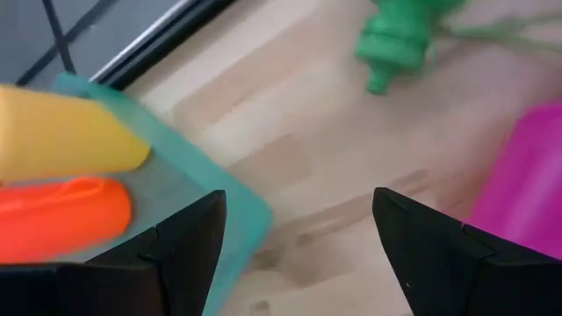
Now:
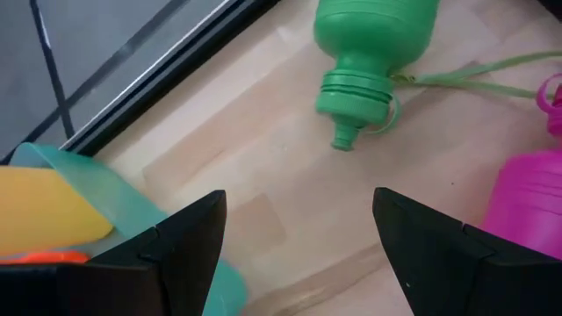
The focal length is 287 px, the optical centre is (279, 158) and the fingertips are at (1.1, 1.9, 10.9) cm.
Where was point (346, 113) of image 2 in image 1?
[383, 58]
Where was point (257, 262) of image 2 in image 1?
[283, 194]
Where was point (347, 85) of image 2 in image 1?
[387, 31]
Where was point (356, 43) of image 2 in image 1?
out of view
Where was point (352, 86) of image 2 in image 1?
[392, 32]
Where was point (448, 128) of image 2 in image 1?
[477, 80]
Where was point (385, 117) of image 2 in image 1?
[422, 63]
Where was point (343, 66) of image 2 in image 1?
[387, 11]
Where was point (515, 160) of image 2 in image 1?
[534, 112]
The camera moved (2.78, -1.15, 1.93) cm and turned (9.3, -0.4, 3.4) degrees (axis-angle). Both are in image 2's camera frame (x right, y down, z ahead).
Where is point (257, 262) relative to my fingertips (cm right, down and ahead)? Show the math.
Match in image 1: (283, 194)
Lens distortion: small
Corrected for the turn = (283, 194) rotated by (-9.3, 0.4, -3.4) degrees = (289, 242)
Parallax in x = 289 - 257 = 32 px
Pixels from centre = 289 - 279 = 10 px
Depth = (focal length · move right - pixels from centre · move ahead) / parallax = (287 · 2.78 - 10 · 1.93) / 32 = (797.86 - 19.3) / 32 = 778.56 / 32 = 24.3 cm
Right of the camera = (x - centre x) · depth / focal length = (257 - 279) · 24.3 / 287 = -1.9 cm
Down from the camera = (y - centre y) · depth / focal length = (262 - 158) · 24.3 / 287 = 8.8 cm
Offset = (right, down, depth) - fingertips = (-1.9, 8.8, 24.3) - (1.1, 1.9, 10.9) = (-3.0, 6.9, 13.4) cm
Would closing now pinch that exact spot? no
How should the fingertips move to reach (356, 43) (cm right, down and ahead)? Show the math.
Match in image 1: out of view, so can't triangulate
Estimated depth ≈ 16.8 cm
Right of the camera = (x - centre x) · depth / focal length = (356 - 279) · 16.8 / 287 = 4.5 cm
Down from the camera = (y - centre y) · depth / focal length = (43 - 158) · 16.8 / 287 = -6.7 cm
Offset = (right, down, depth) - fingertips = (4.5, -6.7, 16.8) - (1.1, 1.9, 10.9) = (3.4, -8.6, 5.9) cm
Would closing now pinch that exact spot? no
